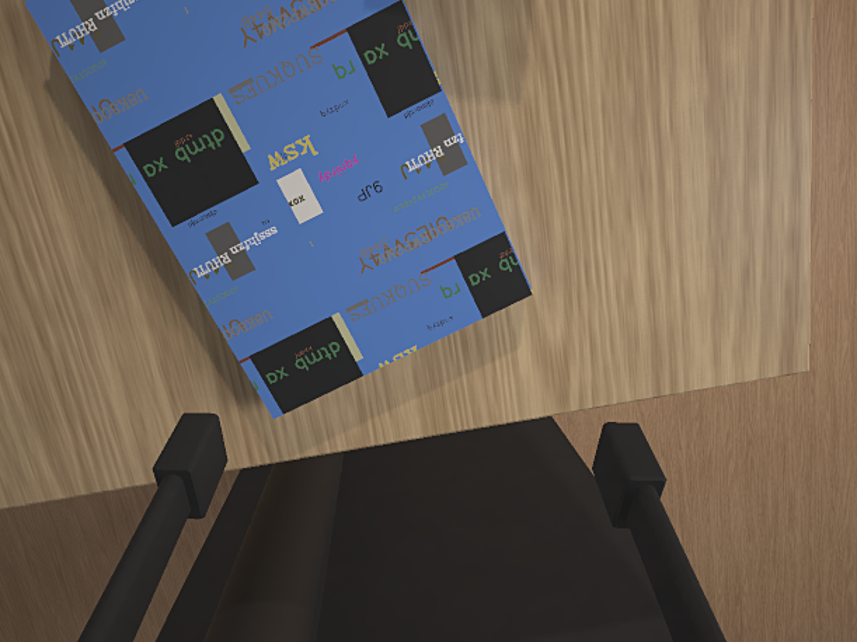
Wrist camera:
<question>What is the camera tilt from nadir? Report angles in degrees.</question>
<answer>15</answer>
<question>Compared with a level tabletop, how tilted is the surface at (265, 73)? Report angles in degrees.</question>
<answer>0</answer>
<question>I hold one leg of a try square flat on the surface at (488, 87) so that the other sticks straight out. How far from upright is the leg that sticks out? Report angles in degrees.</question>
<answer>0</answer>
